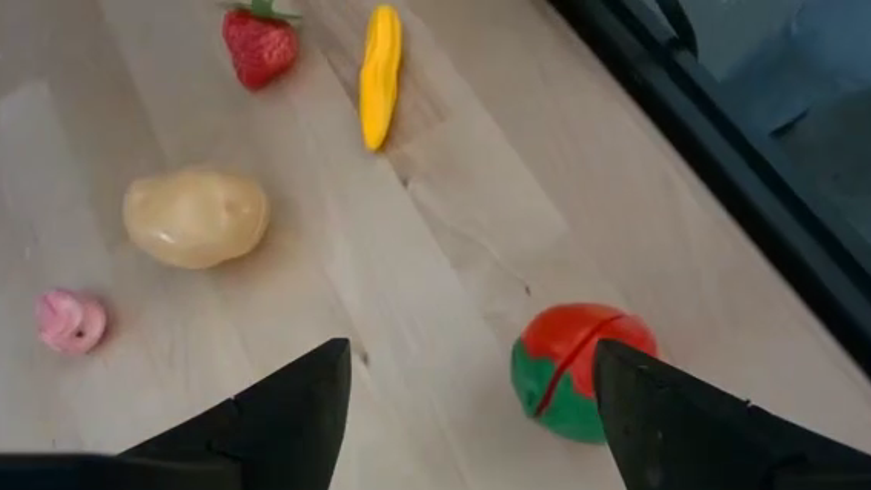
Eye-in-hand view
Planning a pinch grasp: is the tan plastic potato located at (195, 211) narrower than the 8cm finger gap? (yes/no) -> Yes
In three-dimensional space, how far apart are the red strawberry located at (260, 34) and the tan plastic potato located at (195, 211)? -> 8.5cm
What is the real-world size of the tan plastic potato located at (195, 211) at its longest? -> 5.6cm
